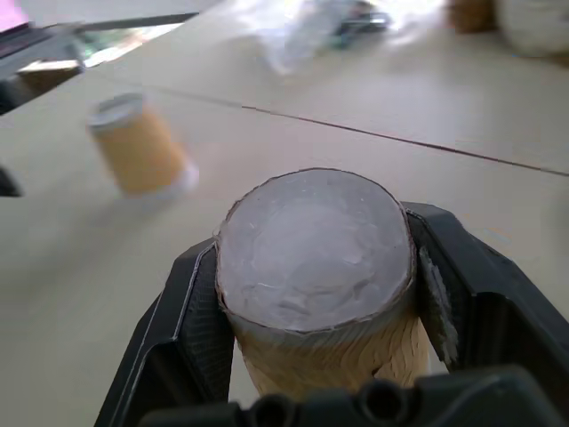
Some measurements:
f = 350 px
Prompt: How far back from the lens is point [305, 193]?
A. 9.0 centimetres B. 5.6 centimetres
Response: A.

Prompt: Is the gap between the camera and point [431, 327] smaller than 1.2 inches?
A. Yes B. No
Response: B.

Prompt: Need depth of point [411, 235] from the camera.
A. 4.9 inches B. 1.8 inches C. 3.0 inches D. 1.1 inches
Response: C.

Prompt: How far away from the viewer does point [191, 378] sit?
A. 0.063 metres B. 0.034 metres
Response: A.

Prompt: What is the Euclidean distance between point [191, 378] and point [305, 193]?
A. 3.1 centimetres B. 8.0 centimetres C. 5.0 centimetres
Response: C.

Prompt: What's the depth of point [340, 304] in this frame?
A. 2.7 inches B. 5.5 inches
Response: A.

